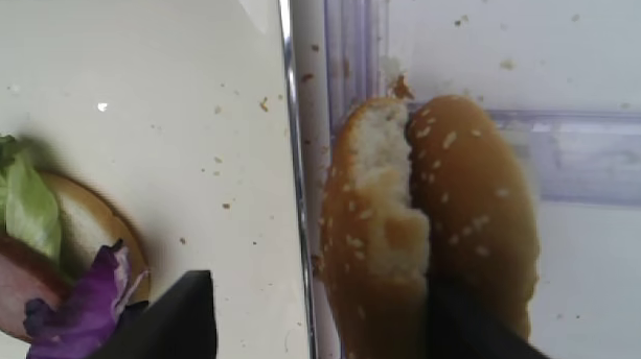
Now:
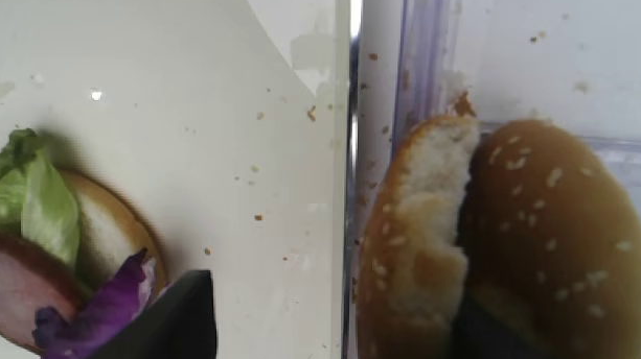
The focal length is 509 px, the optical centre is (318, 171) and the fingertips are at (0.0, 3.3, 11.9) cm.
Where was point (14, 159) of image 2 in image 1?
out of view
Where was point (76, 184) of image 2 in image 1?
[56, 184]
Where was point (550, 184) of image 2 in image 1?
[445, 146]
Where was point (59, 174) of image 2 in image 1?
[38, 176]
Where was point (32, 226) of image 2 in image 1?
[16, 225]
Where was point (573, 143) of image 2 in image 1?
[471, 111]
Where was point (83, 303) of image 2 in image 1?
[67, 292]
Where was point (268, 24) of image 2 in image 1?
[213, 23]
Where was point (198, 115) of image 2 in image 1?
[161, 113]
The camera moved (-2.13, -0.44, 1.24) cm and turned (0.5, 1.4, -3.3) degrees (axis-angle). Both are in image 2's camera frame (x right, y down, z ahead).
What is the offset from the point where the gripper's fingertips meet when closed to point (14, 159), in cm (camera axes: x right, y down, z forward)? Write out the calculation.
Same point in image 1: out of view, so can't triangulate
Depth ≈ 18.4 cm
Right of the camera = (x - centre x) × depth / focal length = (14 - 318) × 18.4 / 509 = -11.0 cm
Down from the camera = (y - centre y) × depth / focal length = (159 - 171) × 18.4 / 509 = -0.4 cm
Offset = (right, down, depth) - fingertips = (-11.0, -0.4, 18.4) - (0.0, 3.3, 11.9) = (-11.0, -3.7, 6.5) cm
Between the fingers? no
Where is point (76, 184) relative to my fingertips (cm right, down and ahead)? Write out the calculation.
Same point in image 1: (56, 184)
Lens distortion: small
With the camera's turn undone = (56, 184) rotated by (-0.5, -1.4, 3.3) degrees = (40, 173)
Disparity in x = 40 - 76 = -36 px
Pixels from centre = 40 - 318 = -278 px
Depth = (focal length × move right - pixels from centre × move ahead) / disparity = (509 × (-2.13) - (-278) × 1.24) / (-36) = (-1084.17 - (-344.72)) / (-36) = -739.45 / (-36) = 20.5 cm
Right of the camera = (x - centre x) × depth / focal length = (76 - 318) × 20.5 / 509 = -9.7 cm
Down from the camera = (y - centre y) × depth / focal length = (184 - 171) × 20.5 / 509 = 0.5 cm
Offset = (right, down, depth) - fingertips = (-9.7, 0.5, 20.5) - (0.0, 3.3, 11.9) = (-9.7, -2.8, 8.6) cm
Between the fingers? no
